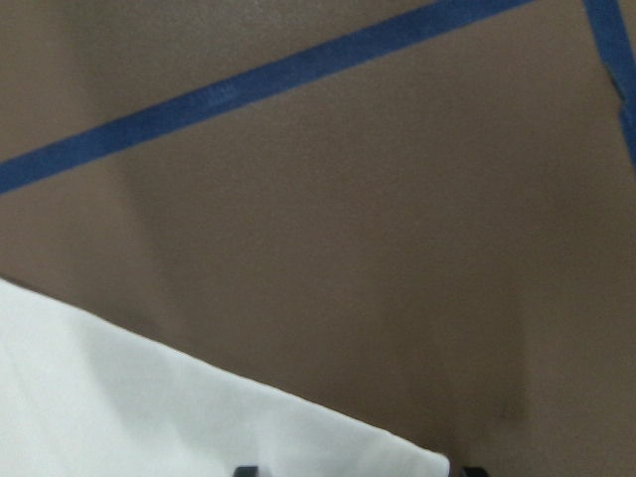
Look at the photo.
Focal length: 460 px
> Need depth of the spot at pixel (x=113, y=407) from the camera. Measure in cm.
Approx. 15.9 cm
> How far off is the spot at pixel (x=485, y=265) from whoever took this picture (cm)?
Approx. 15.0 cm
> i need the depth for the spot at pixel (x=431, y=103)
Measure in cm.
Approx. 14.8 cm
> Report the depth value at the spot at pixel (x=173, y=81). Measure in cm.
Approx. 15.1 cm
